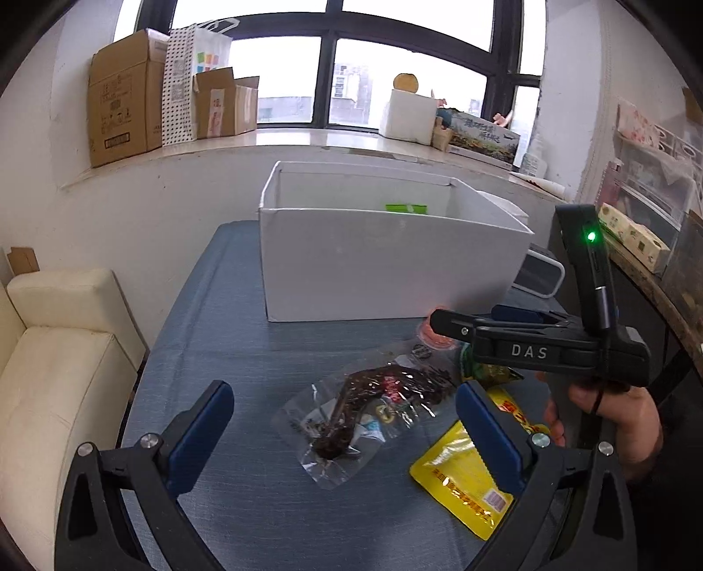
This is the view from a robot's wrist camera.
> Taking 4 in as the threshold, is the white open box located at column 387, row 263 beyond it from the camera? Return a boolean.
True
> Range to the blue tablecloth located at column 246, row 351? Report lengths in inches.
9.2 in.
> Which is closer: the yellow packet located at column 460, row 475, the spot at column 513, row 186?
The yellow packet located at column 460, row 475.
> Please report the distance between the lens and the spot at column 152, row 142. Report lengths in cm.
49.4 cm.
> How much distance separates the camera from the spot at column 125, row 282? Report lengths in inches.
21.6 in.
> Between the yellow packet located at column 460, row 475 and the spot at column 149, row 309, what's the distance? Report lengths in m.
0.797 m.
